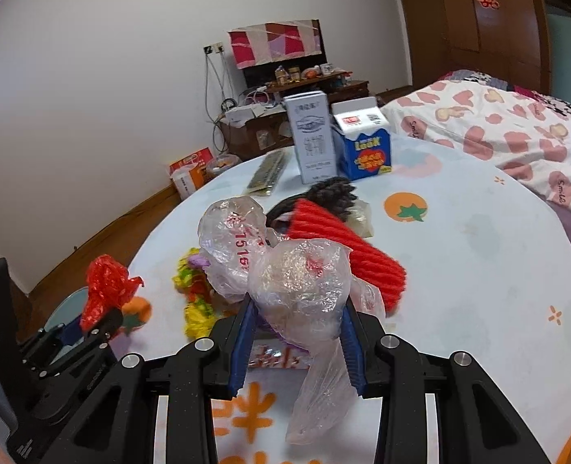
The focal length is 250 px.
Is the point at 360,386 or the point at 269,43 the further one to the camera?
the point at 269,43

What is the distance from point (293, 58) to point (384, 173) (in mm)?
2148

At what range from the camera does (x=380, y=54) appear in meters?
2.69

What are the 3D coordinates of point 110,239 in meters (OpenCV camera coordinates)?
(-1.410, 0.061, 1.673)

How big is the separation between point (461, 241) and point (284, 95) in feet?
6.38

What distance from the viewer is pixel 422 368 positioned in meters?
0.06

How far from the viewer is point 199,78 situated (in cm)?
168.6

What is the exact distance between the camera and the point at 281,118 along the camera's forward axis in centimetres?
180.6

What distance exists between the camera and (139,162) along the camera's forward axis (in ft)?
5.63

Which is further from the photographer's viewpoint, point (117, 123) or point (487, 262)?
point (117, 123)

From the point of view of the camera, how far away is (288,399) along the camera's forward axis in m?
0.15

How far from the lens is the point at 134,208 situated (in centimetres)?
182.6

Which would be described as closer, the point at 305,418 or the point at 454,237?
the point at 305,418

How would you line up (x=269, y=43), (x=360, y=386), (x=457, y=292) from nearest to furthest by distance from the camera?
(x=360, y=386), (x=457, y=292), (x=269, y=43)

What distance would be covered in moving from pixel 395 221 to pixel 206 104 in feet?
6.70

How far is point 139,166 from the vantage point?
172.8 centimetres

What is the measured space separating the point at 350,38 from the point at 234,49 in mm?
1661

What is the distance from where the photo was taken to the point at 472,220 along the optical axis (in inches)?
9.09

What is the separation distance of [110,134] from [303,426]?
2.09 meters

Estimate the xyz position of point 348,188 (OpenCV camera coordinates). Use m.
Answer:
(0.052, -0.036, 0.203)

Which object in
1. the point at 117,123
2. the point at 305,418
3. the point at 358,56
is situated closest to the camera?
the point at 305,418

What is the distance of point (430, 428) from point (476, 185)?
0.30 meters

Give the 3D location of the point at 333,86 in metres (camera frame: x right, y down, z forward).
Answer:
(0.445, -1.374, 2.065)
